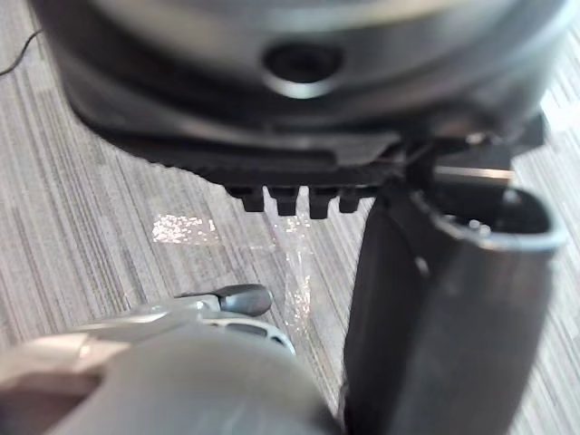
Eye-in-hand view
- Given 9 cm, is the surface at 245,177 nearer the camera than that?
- Yes.
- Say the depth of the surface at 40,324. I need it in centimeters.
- Estimated at 56.9 cm.
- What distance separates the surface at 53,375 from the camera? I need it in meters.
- Around 0.095 m.
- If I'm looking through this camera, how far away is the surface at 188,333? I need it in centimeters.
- 12.1 cm, roughly.
